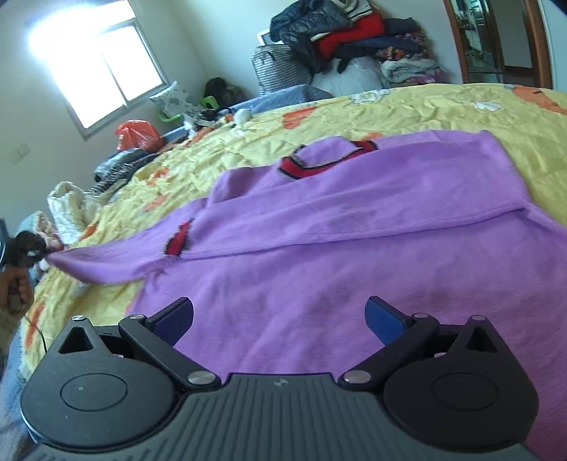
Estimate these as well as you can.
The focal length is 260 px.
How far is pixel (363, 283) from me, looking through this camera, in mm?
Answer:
190 millimeters
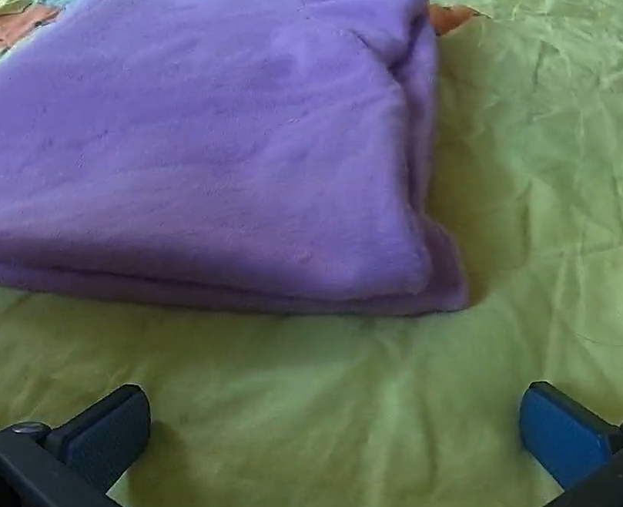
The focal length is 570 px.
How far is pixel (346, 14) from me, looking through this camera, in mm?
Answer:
277 millimeters
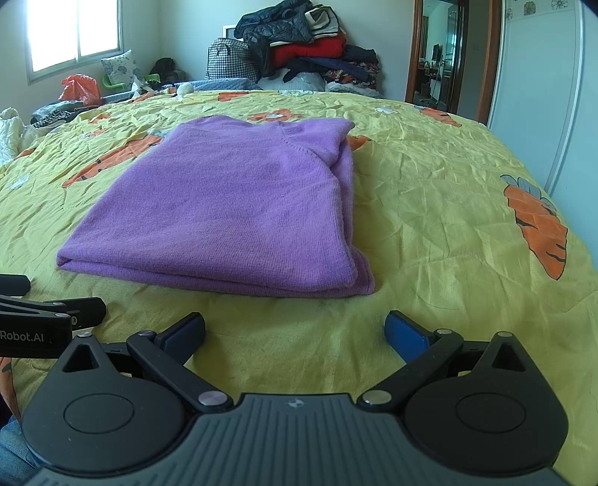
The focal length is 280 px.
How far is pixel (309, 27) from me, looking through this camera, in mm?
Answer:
1537 millimeters
